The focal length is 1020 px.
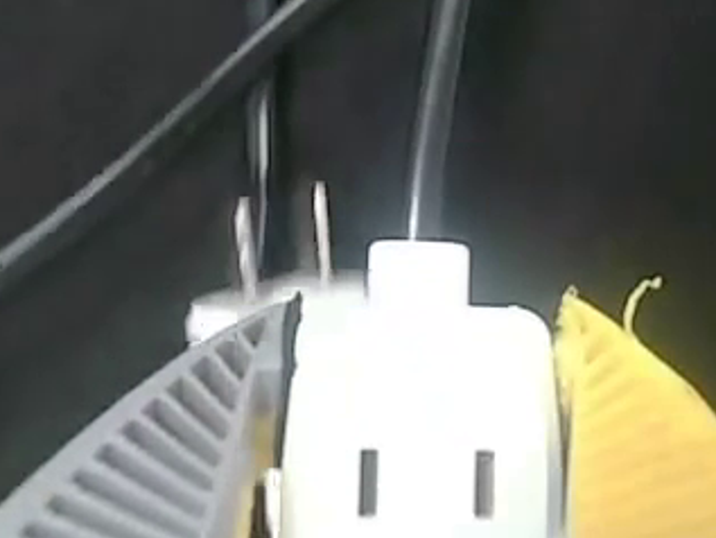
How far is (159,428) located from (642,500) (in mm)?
47

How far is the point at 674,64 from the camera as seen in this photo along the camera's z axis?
144 millimetres

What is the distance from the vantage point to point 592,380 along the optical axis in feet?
0.38

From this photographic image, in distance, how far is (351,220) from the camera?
0.472 feet

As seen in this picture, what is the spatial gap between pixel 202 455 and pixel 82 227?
0.168 ft

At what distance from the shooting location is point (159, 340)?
14.6cm

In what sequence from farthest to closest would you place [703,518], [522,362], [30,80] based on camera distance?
[30,80], [522,362], [703,518]

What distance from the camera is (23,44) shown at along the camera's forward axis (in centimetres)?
13.7

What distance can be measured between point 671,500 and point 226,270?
0.07m

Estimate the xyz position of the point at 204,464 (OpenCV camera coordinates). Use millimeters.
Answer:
(-15, 19, 102)

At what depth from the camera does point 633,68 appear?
14.4cm

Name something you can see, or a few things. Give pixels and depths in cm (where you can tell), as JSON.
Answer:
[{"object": "two-prong plug", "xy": [220, 319]}, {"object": "white outlet socket", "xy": [416, 493], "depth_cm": 11.1}]

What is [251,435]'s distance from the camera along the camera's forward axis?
10.9cm

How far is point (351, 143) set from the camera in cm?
14.2

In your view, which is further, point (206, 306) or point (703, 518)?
point (206, 306)

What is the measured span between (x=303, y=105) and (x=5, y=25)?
0.04 meters

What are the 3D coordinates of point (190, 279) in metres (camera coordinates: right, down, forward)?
(-0.023, 0.001, 0.145)

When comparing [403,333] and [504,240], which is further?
[504,240]
